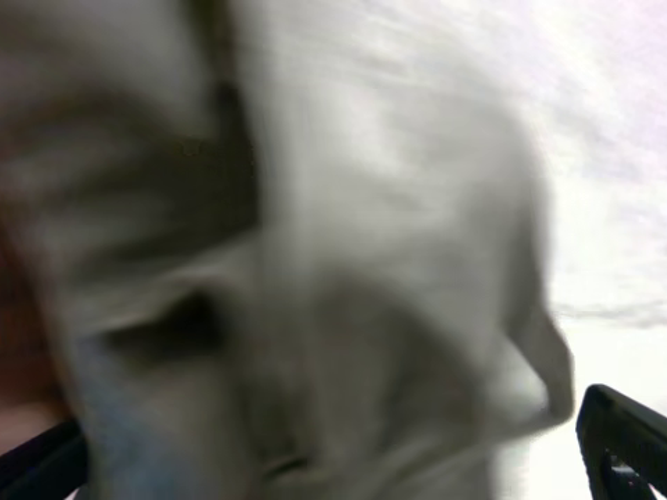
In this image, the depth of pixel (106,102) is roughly 90 mm.
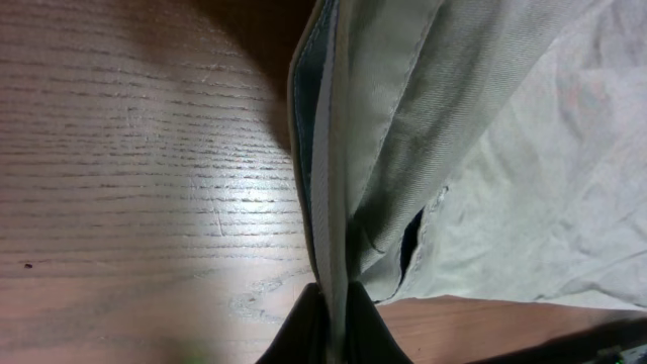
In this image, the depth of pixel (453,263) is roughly 229 mm.
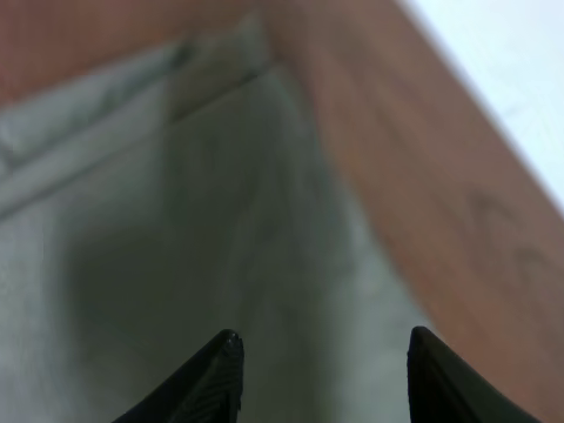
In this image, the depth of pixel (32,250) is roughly 207 mm.
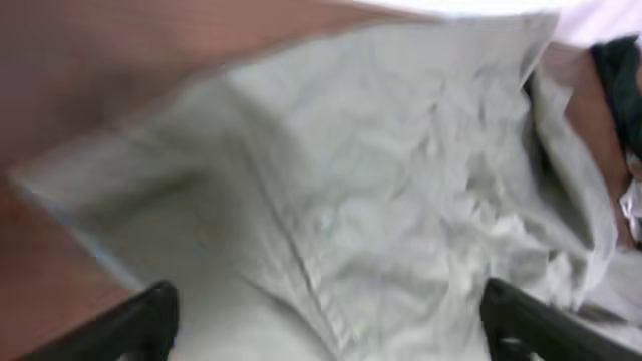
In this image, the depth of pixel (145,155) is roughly 173 mm.
